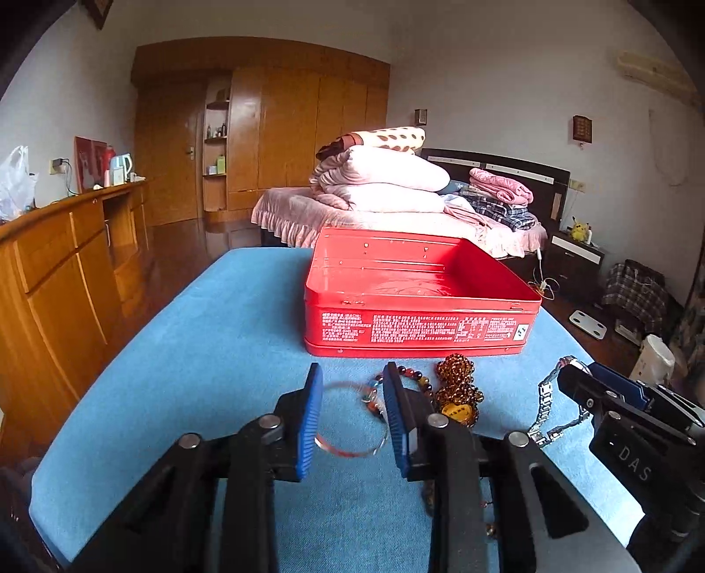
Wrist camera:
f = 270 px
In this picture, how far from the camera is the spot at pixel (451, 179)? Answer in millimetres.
2772 millimetres
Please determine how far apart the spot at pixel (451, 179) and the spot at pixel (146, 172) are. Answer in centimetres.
395.7 centimetres
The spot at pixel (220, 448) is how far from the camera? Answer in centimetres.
6.1 centimetres
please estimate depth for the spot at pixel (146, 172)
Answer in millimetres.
2575 millimetres
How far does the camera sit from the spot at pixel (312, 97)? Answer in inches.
110.6 inches
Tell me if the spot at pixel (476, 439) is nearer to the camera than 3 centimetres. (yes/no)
no
